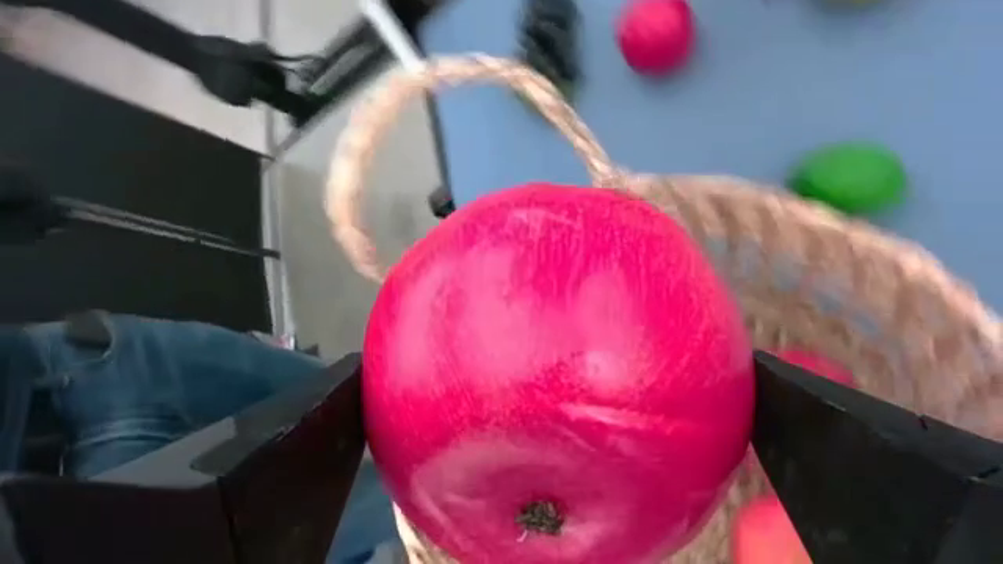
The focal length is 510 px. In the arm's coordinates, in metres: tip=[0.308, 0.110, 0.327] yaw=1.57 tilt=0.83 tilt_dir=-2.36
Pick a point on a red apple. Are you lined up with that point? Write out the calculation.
Red apple: pixel (558, 389)
Where the gripper would land if lowered vertically: (552, 371)
Offset right in the picture ≈ 0.018 m
Offset up in the picture ≈ -0.003 m
Picture right, in the arm's axes = (cos(yaw), sin(yaw)) = (cos(1.57), sin(1.57)) = (0.001, 1.000)
Picture up, in the arm's axes = (-sin(yaw), cos(yaw)) = (-1.000, 0.001)
Move = offset right · picture right + offset up · picture up = 0.018 · (0.001, 1.000) + (-0.003) · (-1.000, 0.001) = (0.003, 0.018) m
New position = tip + move = (0.308, 0.110) + (0.003, 0.018) = (0.311, 0.128) m
Distance to move = √(0.003² + 0.018²) = 0.018 m
Lined up (within 0.02 m)? 0.018 < 0.02, so yes
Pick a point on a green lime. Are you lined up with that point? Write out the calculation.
Green lime: pixel (848, 174)
Where the gripper would land if lowered vertically: (552, 371)
Offset right in the picture ≈ 0.049 m
Offset up in the picture ≈ 0.133 m
Picture right, in the arm's axes = (cos(yaw), sin(yaw)) = (cos(1.57), sin(1.57)) = (0.001, 1.000)
Picture up, in the arm's axes = (-sin(yaw), cos(yaw)) = (-1.000, 0.001)
Move = offset right · picture right + offset up · picture up = 0.049 · (0.001, 1.000) + 0.133 · (-1.000, 0.001) = (-0.133, 0.049) m
New position = tip + move = (0.308, 0.110) + (-0.133, 0.049) = (0.175, 0.159) m
Distance to move = √((-0.133)² + 0.049²) = 0.142 m
Lined up (within 0.02 m)? 0.142 ≥ 0.02, so no
